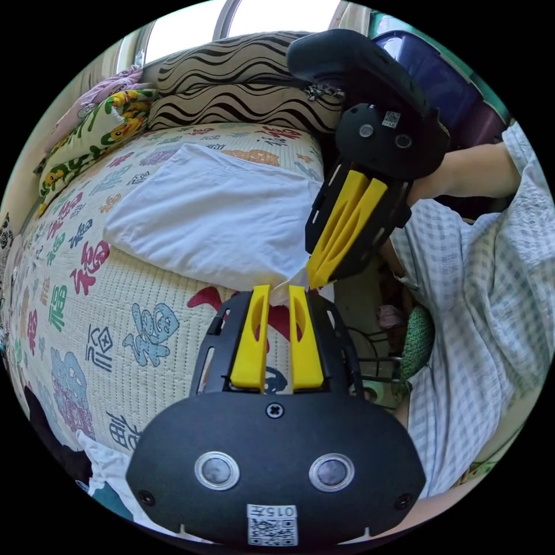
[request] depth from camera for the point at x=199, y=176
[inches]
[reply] 8.5 in
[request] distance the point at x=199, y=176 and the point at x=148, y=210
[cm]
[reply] 10.2 cm
